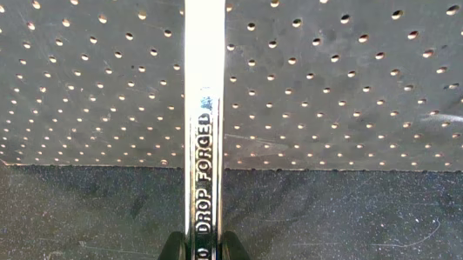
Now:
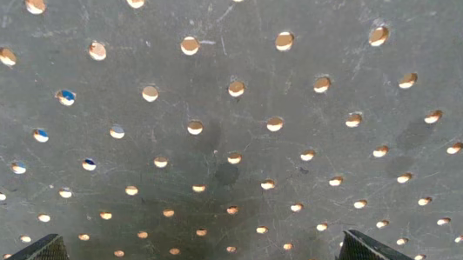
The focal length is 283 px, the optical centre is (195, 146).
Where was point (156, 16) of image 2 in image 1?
out of view
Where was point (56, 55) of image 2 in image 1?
out of view
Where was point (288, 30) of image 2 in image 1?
out of view
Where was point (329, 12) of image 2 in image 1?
out of view
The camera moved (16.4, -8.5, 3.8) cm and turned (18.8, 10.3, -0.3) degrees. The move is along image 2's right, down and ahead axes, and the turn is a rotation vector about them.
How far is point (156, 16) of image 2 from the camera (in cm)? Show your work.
In image 1: out of view, so can't triangulate
Depth by eye ≈ 7.8 cm
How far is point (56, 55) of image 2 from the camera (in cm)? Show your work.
In image 1: out of view, so can't triangulate
Depth by eye ≈ 8.5 cm
